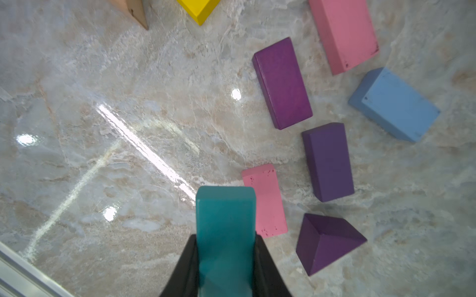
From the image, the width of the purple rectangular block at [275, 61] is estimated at 3 centimetres.
